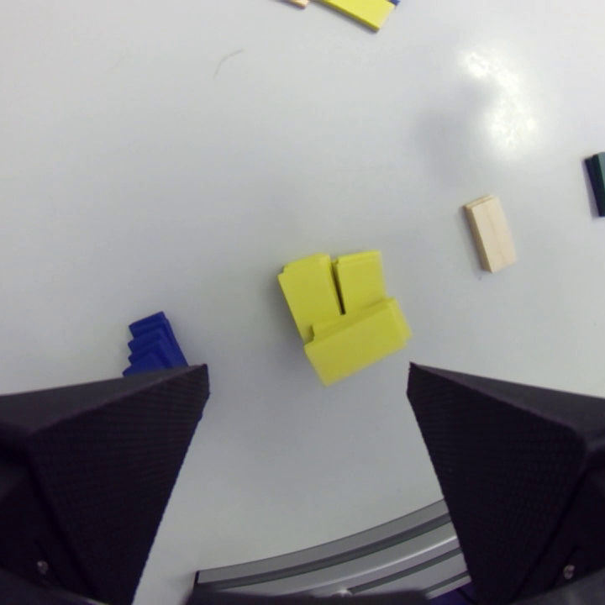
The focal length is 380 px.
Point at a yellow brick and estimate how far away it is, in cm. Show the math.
Pixel: (308, 286)
Edges: (300, 260), (324, 321)
Size in pixels = sqrt((324 - 300)^2 + (321 - 260)^2) = 66 px
Actual size: about 3.0 cm
Depth = focal length * actual size / size in pixels = 380 * 3.0 / 66 = 17.3 cm
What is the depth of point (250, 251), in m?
0.195
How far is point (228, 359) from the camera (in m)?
0.203
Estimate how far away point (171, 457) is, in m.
0.088
